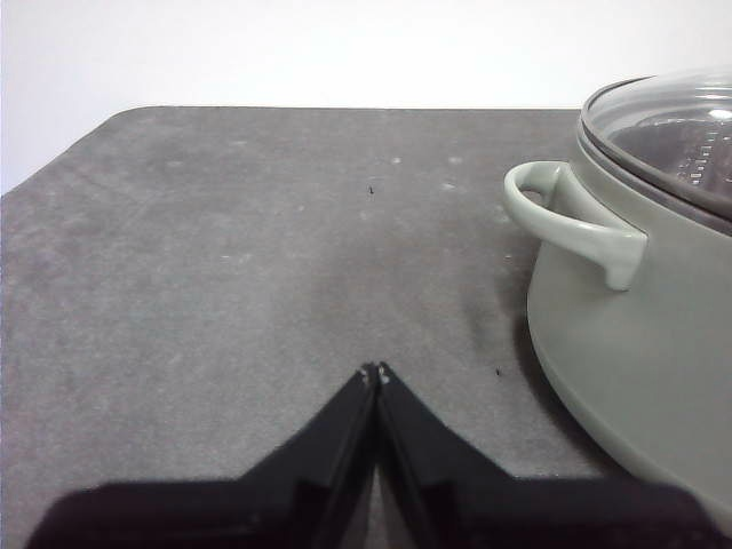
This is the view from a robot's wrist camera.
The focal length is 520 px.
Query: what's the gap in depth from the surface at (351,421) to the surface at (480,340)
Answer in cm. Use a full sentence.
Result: Along the optical axis, the surface at (480,340) is offset behind the surface at (351,421) by 23.2 centimeters.
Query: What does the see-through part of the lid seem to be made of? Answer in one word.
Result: Glass
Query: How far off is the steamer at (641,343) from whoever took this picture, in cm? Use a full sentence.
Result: From where the picture was taken, the steamer at (641,343) is about 20.4 centimeters away.
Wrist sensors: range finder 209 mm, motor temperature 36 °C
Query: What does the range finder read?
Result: 209 mm
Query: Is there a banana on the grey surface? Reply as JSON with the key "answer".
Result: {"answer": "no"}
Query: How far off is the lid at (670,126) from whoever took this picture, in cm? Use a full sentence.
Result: The z-distance from the camera to the lid at (670,126) is 29.9 centimeters.
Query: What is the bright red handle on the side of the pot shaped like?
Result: The handle is pale grey-green, not red; it's a loop.
